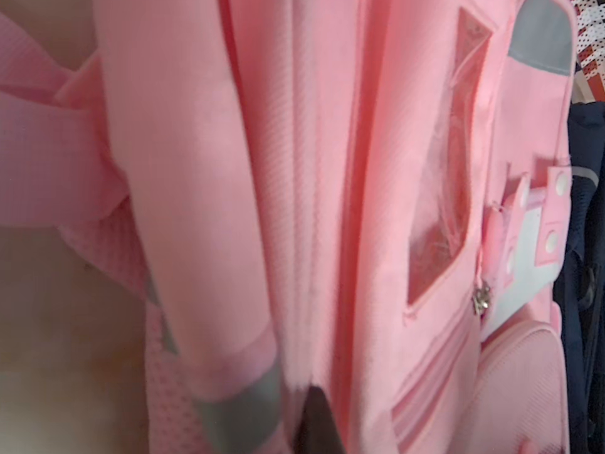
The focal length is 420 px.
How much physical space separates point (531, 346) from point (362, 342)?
16.6 centimetres

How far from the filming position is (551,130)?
0.793ft

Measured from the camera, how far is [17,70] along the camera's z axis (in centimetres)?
10.5

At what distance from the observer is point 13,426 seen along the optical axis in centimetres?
11.6

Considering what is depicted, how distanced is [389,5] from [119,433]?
0.141 metres

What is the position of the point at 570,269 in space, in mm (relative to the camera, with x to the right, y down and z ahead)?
(235, 32, 398)

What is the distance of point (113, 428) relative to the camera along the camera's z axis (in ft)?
0.447

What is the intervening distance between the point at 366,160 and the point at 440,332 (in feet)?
0.256

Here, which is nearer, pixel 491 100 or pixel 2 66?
pixel 2 66

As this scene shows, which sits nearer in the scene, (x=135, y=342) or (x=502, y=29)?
(x=135, y=342)

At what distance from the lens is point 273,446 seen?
0.074m

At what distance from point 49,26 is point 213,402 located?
0.352 feet

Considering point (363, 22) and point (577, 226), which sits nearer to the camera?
point (363, 22)

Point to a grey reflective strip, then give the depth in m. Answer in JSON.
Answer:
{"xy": [244, 412], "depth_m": 0.071}

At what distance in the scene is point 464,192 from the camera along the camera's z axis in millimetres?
170

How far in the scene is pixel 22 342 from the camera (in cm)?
11.5

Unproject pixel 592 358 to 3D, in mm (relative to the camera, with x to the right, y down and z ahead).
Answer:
(248, 103, 397)

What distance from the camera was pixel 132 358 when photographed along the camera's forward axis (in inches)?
5.48
